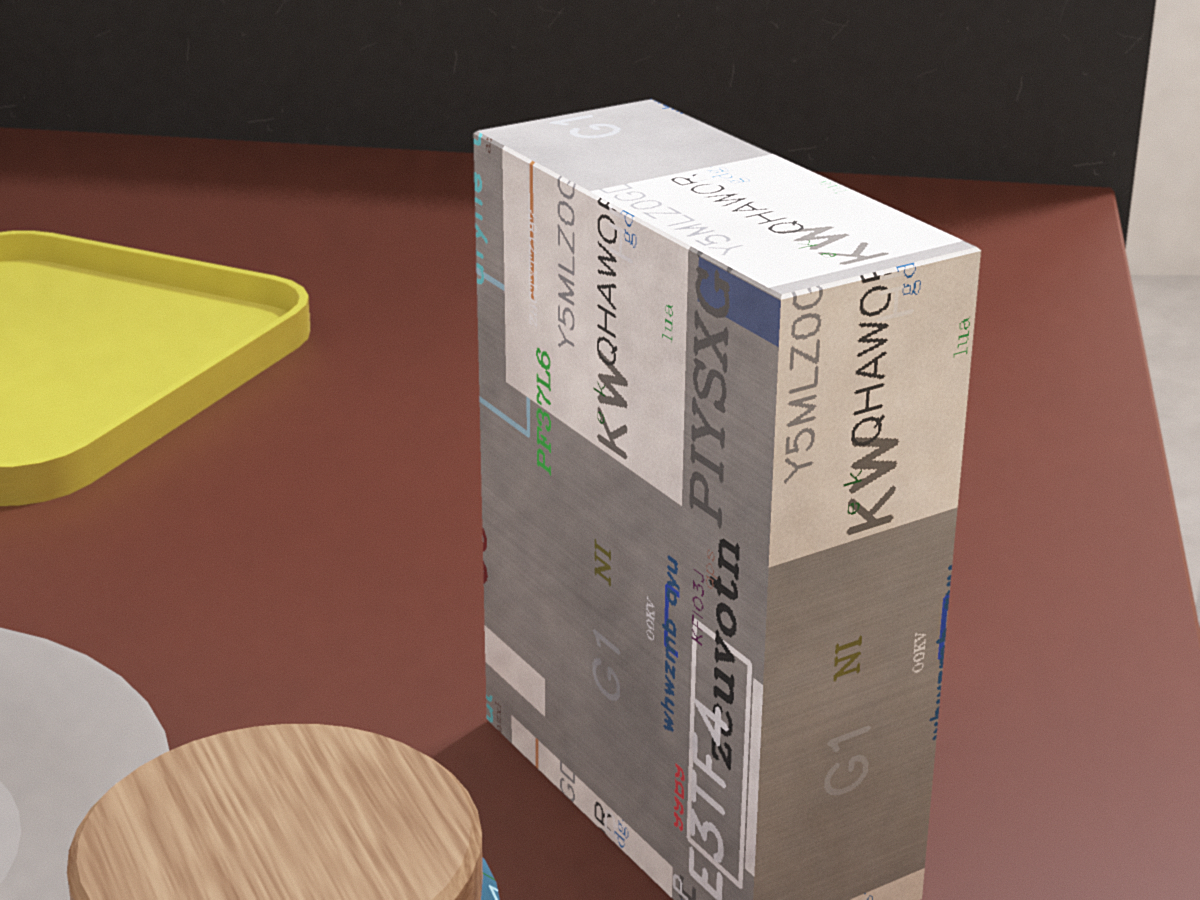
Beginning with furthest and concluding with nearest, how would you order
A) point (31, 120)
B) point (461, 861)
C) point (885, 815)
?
point (31, 120), point (885, 815), point (461, 861)

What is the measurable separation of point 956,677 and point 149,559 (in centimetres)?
29.6

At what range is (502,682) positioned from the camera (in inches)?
26.01

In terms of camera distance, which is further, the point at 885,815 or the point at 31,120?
the point at 31,120

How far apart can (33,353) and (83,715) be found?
32.2 centimetres

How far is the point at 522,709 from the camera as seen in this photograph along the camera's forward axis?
65.3 centimetres

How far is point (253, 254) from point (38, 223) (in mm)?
126

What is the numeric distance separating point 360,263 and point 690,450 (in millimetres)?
539

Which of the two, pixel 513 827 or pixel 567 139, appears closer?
pixel 567 139

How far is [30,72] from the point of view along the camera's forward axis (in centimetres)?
121.9

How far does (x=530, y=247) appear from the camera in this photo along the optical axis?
1.896 ft

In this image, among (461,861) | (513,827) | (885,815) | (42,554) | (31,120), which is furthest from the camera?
(31,120)

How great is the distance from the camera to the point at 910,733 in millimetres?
566

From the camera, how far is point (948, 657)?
71.4 cm

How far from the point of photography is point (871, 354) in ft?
1.651

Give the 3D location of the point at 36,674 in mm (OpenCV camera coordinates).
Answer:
(-180, 72, 670)

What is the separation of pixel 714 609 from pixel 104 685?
0.223 metres

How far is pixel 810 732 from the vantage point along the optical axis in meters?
0.544

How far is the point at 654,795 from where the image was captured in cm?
59.1

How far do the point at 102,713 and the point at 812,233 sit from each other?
280 mm

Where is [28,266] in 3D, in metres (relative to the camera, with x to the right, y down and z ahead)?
(-0.280, -0.090, 1.028)

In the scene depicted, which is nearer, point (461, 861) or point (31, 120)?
point (461, 861)

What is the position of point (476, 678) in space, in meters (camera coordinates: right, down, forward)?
(-0.041, 0.076, 0.701)
